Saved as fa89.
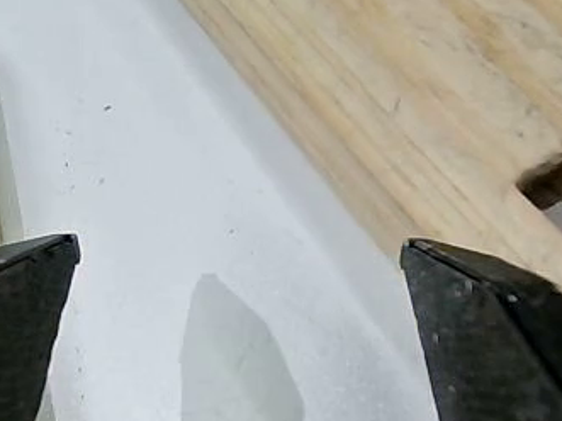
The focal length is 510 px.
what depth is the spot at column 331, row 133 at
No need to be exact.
12 cm
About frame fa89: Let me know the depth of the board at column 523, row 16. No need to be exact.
12 cm
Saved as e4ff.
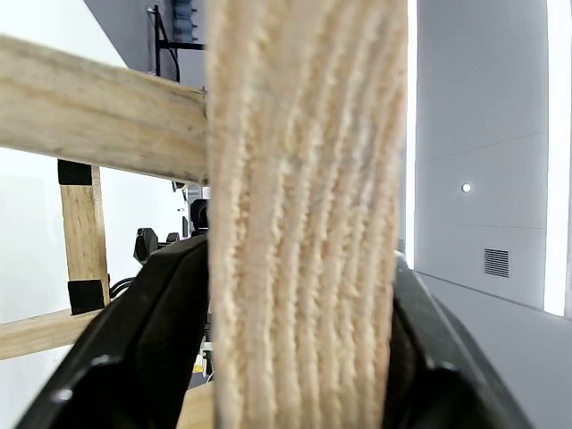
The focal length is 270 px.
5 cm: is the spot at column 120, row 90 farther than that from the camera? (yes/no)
yes
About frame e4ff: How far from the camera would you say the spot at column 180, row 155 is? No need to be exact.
9 cm
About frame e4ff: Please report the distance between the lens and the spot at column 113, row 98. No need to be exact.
8 cm
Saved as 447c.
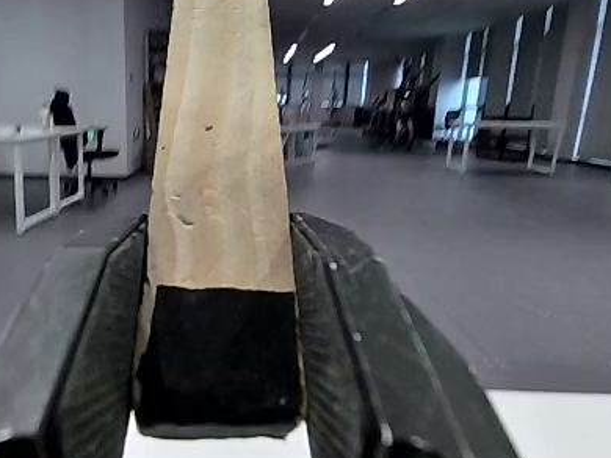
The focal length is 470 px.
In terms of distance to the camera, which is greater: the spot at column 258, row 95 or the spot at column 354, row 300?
the spot at column 258, row 95
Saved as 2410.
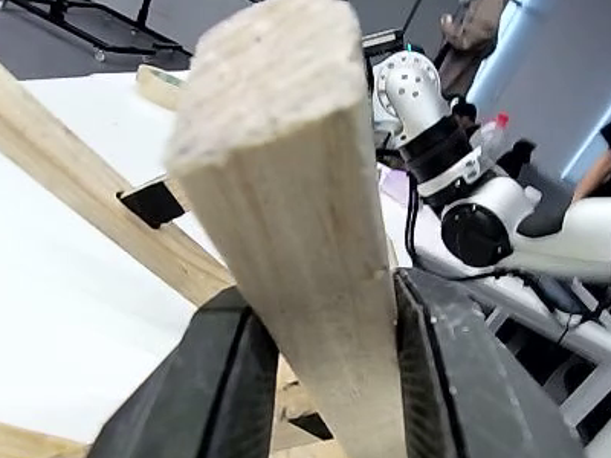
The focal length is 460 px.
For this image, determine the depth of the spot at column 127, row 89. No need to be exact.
91 cm
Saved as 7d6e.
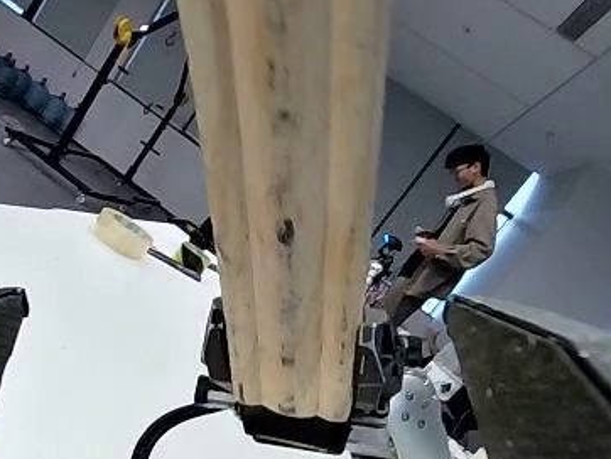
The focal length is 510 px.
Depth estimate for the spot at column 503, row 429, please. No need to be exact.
8 cm
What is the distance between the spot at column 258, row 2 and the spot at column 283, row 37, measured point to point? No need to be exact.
1 cm
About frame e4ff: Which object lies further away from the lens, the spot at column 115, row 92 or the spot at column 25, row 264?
the spot at column 25, row 264
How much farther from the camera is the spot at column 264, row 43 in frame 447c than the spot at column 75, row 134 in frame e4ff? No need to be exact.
3 cm
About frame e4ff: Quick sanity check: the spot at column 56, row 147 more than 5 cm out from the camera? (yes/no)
yes
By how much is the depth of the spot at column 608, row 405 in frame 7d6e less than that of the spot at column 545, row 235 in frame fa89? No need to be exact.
4 cm
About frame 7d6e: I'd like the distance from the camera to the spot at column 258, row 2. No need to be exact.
11 cm
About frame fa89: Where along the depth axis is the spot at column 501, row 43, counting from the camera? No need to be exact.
12 cm
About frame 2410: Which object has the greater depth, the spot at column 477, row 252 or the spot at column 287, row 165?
the spot at column 477, row 252
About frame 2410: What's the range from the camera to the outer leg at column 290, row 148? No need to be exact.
6 cm
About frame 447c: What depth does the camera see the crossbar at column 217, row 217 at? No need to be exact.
9 cm
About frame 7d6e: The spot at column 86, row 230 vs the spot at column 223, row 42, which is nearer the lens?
the spot at column 223, row 42
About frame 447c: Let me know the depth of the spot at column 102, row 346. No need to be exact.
7 cm
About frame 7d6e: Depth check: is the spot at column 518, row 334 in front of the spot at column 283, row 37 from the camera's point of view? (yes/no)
yes
